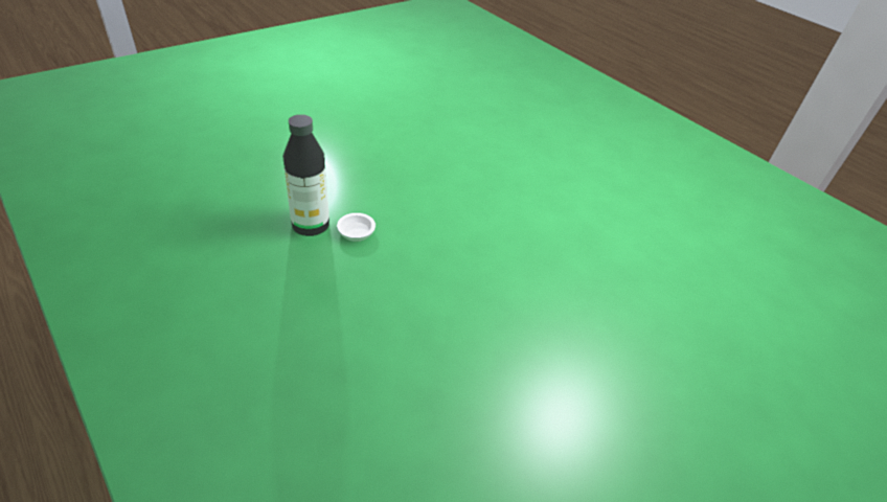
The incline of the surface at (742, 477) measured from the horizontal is 0 deg.
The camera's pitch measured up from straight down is 47 deg.
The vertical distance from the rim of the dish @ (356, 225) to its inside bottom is 10 millimetres.
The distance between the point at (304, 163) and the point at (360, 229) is 138 millimetres.
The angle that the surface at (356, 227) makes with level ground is 2 deg.
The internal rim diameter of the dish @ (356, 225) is 44 millimetres.
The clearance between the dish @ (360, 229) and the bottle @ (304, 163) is 15 millimetres.
